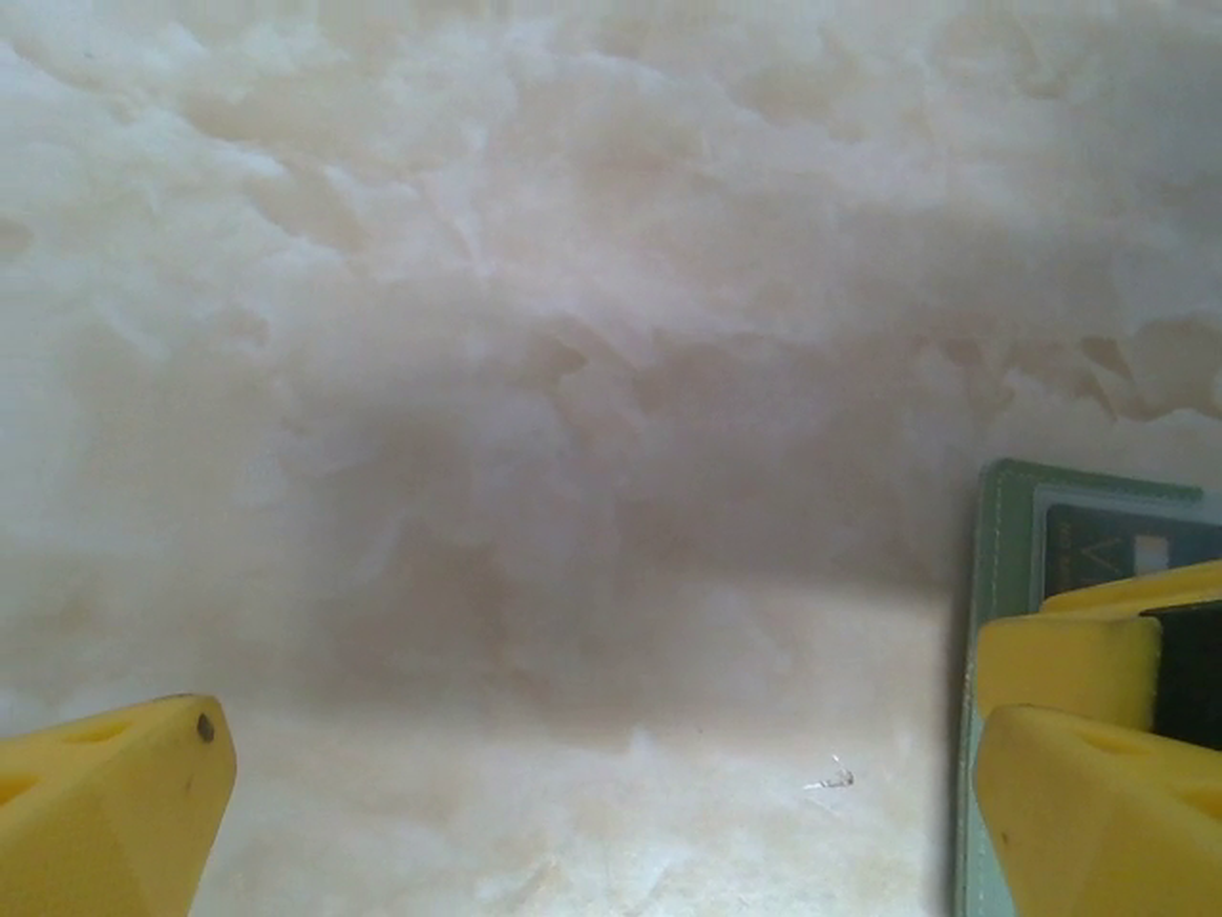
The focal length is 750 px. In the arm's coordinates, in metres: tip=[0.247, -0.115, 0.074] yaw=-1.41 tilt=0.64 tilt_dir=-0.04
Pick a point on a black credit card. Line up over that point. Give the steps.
Black credit card: at (1093, 545)
Where the gripper would land: (557, 681)
Gap right in the image ≈ 0.117 m
Gap up in the image ≈ 0.030 m
Image right, in the arm's axes = (cos(yaw), sin(yaw)) = (cos(-1.41), sin(-1.41)) = (0.160, -0.987)
Image up, in the arm's axes = (-sin(yaw), cos(yaw)) = (0.987, 0.160)
Move = gap right × image right + gap up × image up = 0.117 × (0.160, -0.987) + 0.030 × (0.987, 0.160) = (0.048, -0.111) m
Goal = tip + move = (0.247, -0.115) + (0.048, -0.111) = (0.295, -0.226) m
Length of the move = √(0.048² + (-0.111)²) = 0.121 m
Lined up before the move (within 0.02 m)? 0.121 ≥ 0.02, so no
